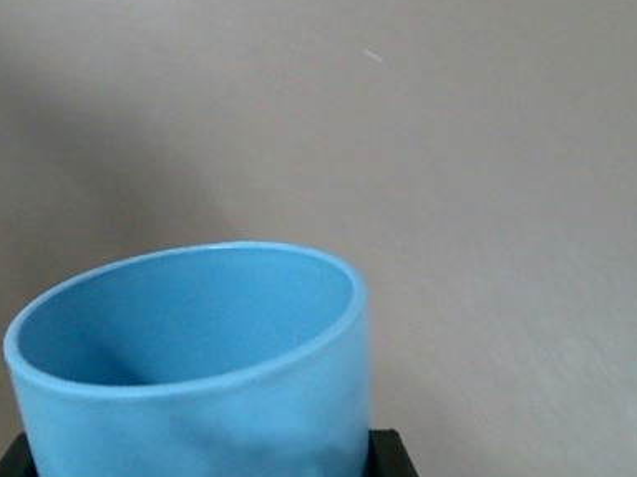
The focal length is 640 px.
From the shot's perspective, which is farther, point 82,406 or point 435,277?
point 435,277

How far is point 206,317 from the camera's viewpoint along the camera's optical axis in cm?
17.1

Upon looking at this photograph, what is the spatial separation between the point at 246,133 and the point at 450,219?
10.6 centimetres

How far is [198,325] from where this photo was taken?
0.561 feet

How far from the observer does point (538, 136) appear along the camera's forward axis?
30.9cm

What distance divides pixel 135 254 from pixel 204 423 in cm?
22.0

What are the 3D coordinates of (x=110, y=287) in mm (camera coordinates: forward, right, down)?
(160, -53, 13)

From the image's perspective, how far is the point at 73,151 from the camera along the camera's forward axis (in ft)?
1.032

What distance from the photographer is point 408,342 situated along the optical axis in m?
0.314

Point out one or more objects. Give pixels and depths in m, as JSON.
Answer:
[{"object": "light-blue cup", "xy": [194, 433], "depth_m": 0.109}]

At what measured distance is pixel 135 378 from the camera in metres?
0.167

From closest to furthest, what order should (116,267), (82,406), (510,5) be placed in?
(82,406)
(116,267)
(510,5)

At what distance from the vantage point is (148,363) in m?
0.169

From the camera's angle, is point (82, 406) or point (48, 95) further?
point (48, 95)

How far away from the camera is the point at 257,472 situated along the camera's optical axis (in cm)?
11.6

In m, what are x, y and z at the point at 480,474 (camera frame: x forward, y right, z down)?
(0.315, 0.076, 0.112)

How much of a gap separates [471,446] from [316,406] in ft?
0.713

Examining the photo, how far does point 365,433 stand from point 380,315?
0.560 feet
